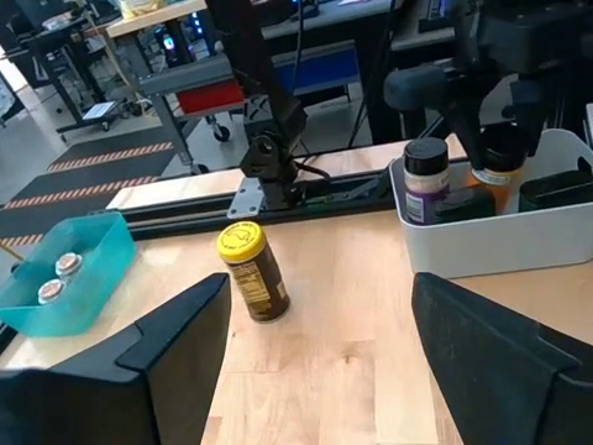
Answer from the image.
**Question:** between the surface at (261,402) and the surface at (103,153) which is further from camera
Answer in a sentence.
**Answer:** It's the surface at (103,153).

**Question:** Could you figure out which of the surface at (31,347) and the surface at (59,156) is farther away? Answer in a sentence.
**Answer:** The surface at (59,156) is further away.

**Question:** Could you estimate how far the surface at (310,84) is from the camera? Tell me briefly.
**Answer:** Around 2.18 metres.

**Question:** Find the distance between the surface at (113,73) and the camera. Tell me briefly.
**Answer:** Depth: 4.28 metres.

